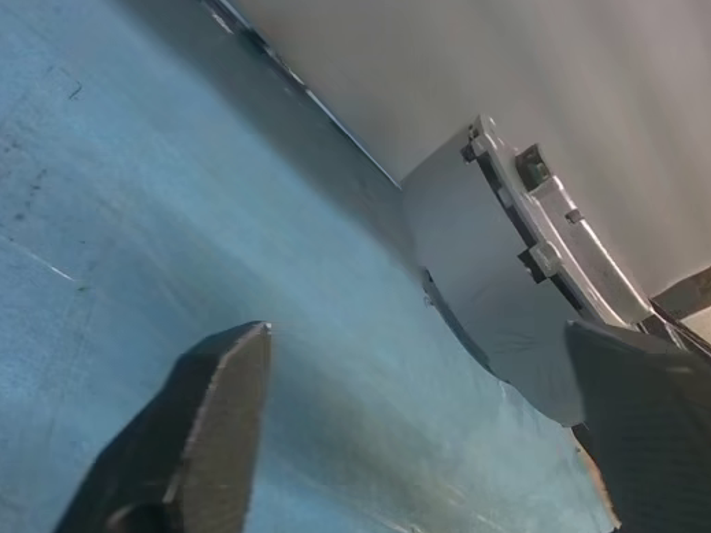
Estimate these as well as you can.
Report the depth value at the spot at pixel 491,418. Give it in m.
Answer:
0.429
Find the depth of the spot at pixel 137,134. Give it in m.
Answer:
0.261
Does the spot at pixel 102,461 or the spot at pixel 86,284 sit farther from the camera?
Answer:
spot at pixel 86,284
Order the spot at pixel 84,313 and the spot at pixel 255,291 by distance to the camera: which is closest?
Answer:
spot at pixel 84,313
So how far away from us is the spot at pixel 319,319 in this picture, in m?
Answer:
0.292
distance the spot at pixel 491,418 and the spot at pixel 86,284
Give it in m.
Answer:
0.344
